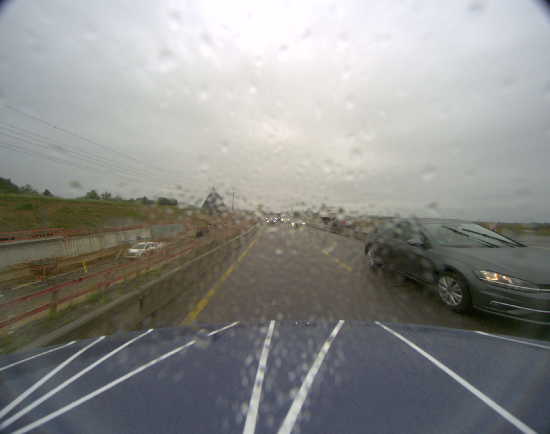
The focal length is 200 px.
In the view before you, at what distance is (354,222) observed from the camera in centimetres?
1943

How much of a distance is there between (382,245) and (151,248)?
1066 inches

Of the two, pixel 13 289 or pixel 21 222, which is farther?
pixel 21 222

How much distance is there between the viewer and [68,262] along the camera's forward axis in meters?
23.1

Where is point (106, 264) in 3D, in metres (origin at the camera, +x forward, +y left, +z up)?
(21.96, 18.23, -5.12)

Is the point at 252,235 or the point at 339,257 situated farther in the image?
the point at 252,235

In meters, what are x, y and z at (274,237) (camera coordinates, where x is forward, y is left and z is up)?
(16.42, -0.03, -1.66)

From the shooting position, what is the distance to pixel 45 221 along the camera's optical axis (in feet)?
100

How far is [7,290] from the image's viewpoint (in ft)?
50.9

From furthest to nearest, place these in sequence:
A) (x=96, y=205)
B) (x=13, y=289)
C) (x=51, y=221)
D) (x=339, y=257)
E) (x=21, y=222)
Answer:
1. (x=96, y=205)
2. (x=51, y=221)
3. (x=21, y=222)
4. (x=13, y=289)
5. (x=339, y=257)

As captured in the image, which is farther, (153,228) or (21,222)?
(153,228)

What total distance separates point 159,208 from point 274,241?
67.1 metres

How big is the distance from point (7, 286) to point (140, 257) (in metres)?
9.31

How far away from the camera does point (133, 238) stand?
42.1 meters

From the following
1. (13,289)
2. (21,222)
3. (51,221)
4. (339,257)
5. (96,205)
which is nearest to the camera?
(339,257)

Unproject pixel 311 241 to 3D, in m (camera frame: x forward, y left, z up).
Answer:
(13.25, -2.43, -1.61)

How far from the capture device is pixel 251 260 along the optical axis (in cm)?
796

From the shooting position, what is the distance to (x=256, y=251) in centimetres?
980

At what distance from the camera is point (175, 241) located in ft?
135

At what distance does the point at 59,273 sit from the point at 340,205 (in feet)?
121

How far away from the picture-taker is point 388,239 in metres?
5.60

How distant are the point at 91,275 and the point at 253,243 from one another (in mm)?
16193

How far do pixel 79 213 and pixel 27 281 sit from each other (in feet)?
84.1
